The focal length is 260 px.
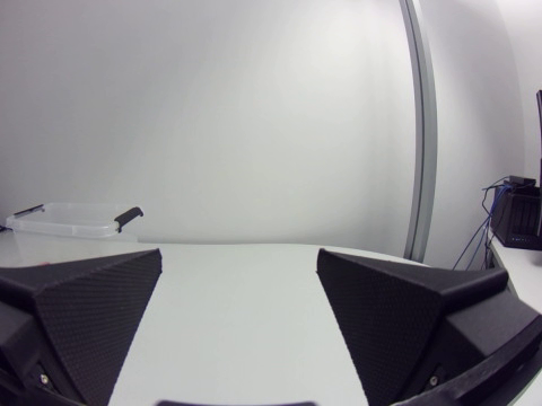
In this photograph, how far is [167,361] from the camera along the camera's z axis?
0.299 meters

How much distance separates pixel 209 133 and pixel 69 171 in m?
0.525

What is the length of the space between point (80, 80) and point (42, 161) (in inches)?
13.25

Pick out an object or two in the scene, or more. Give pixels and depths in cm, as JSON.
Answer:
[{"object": "container", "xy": [77, 218], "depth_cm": 48.4}]

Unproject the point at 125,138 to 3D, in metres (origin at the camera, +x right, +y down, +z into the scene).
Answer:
(-0.457, -0.204, 0.703)

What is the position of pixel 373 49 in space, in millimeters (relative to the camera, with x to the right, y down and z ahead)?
(392, -553, 767)

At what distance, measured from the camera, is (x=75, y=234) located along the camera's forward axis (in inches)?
12.83

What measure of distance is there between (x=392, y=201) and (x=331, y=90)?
1.501 ft

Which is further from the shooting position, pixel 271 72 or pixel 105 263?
pixel 271 72

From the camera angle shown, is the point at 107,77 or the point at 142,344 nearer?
the point at 142,344

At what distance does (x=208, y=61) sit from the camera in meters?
0.696

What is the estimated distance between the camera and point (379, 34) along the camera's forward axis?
75.9 cm

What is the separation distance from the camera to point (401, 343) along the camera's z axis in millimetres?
53

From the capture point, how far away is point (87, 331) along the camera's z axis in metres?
0.047

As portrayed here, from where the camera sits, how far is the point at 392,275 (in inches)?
2.38

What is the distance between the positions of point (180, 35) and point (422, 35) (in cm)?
75.6

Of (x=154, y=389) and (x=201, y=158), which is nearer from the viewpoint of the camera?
(x=154, y=389)

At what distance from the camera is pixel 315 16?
28.06 inches
